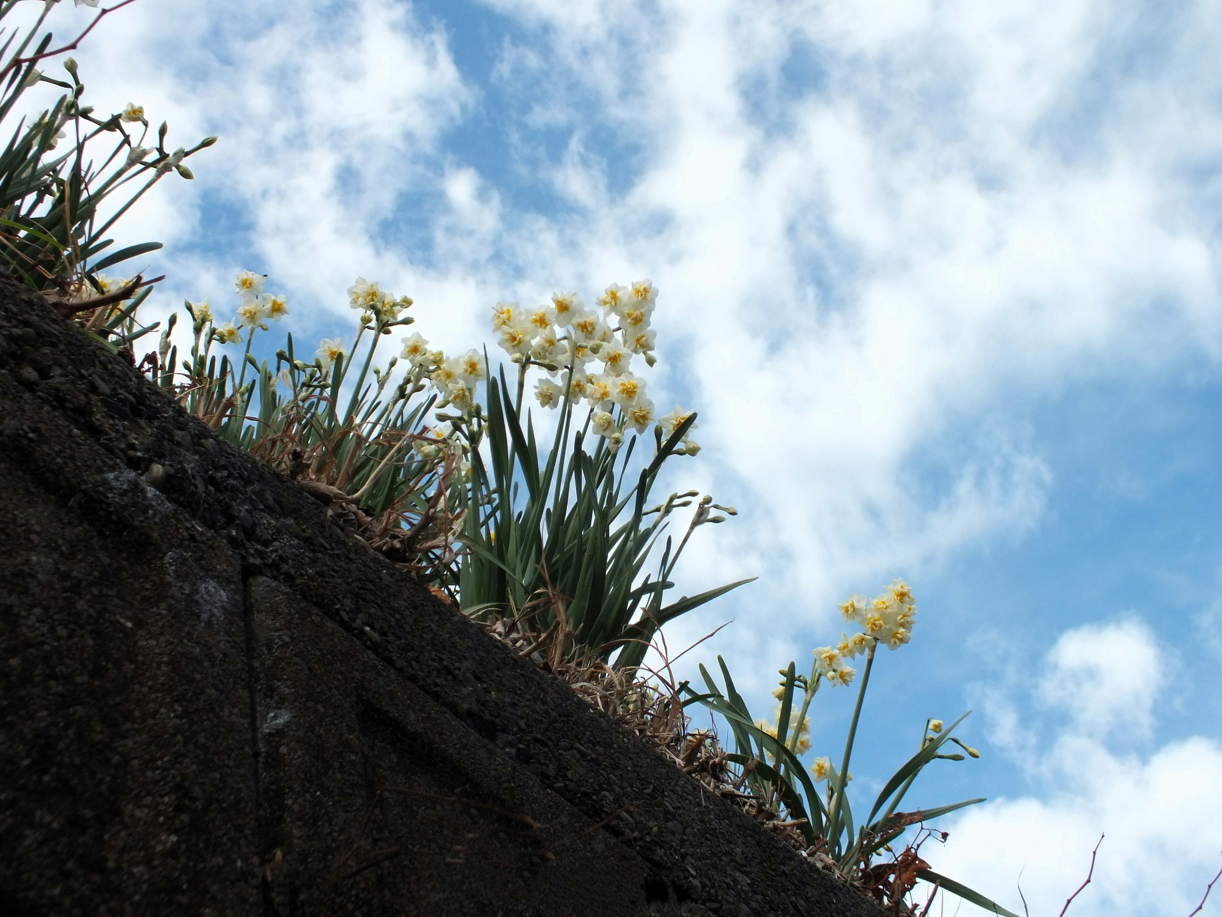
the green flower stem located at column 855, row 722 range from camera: 201.8 cm
